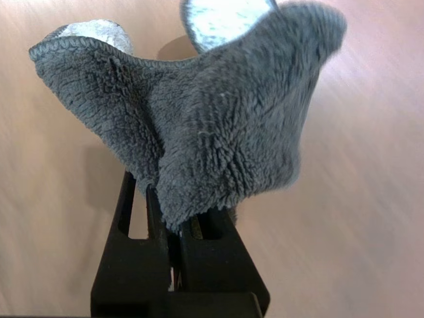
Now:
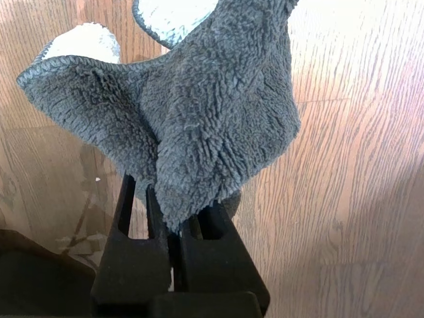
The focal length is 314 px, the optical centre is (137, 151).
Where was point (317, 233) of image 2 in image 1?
out of view
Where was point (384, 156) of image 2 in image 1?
out of view
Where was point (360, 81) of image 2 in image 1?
out of view
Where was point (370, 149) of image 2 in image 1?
out of view
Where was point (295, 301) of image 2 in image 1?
out of view
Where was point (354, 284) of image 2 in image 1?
out of view
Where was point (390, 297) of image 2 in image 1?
out of view
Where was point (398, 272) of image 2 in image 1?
out of view
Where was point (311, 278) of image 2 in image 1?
out of view
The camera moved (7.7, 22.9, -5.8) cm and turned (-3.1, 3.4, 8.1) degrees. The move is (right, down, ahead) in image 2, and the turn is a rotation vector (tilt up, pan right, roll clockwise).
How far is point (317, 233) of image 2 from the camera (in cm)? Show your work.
In image 1: out of view, so can't triangulate
Estimated depth ≈ 54.7 cm
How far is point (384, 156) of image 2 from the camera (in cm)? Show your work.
In image 1: out of view, so can't triangulate
Estimated depth ≈ 49.0 cm
